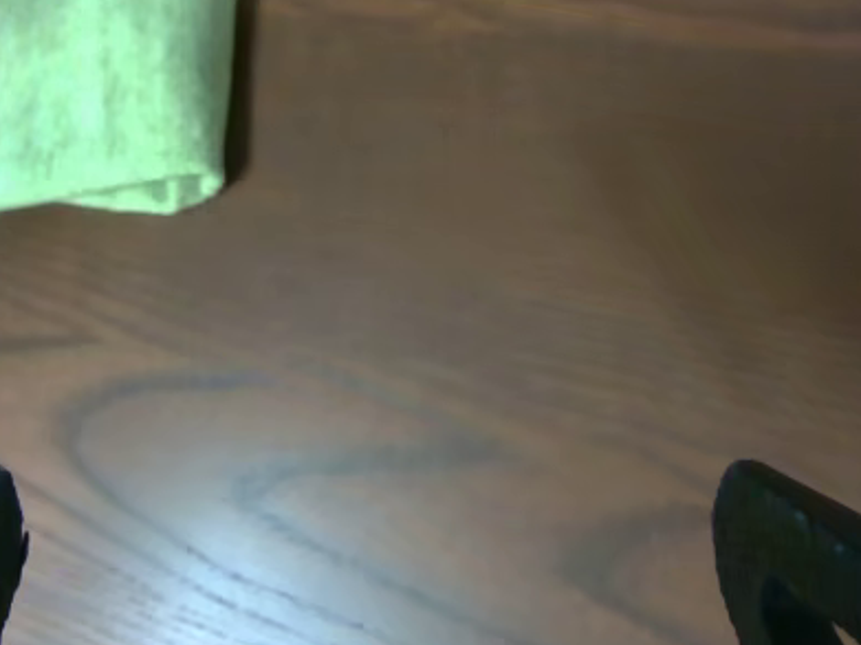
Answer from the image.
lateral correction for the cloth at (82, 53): left
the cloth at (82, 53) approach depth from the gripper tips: 26.7 cm
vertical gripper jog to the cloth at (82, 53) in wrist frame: 2.0 cm up
